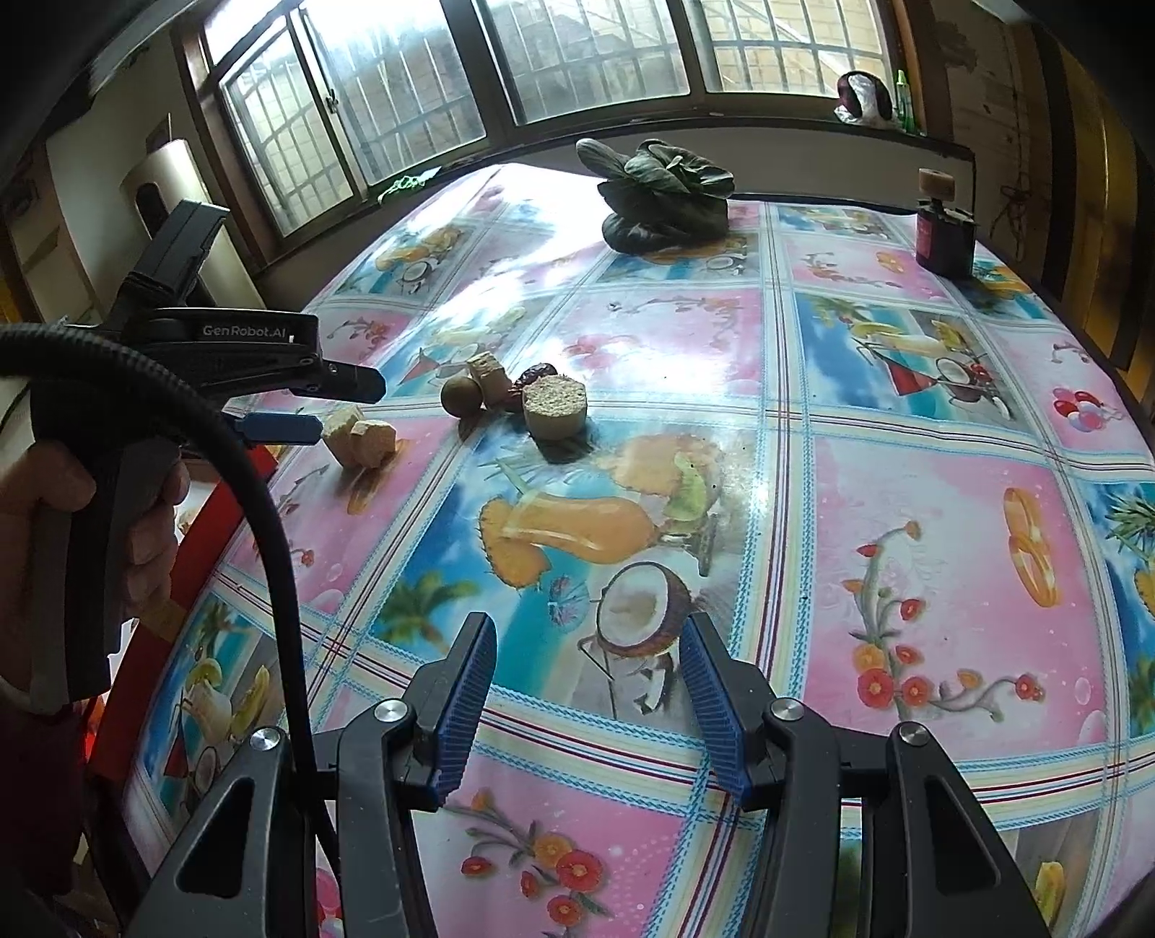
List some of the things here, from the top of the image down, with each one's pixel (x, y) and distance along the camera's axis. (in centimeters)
1. beige food chunk: [493, 380], 22.0 cm
2. brown round nut: [460, 395], 21.7 cm
3. brown round nut: [514, 401], 21.4 cm
4. beige round food piece: [555, 406], 19.3 cm
5. beige food chunk: [373, 442], 21.0 cm

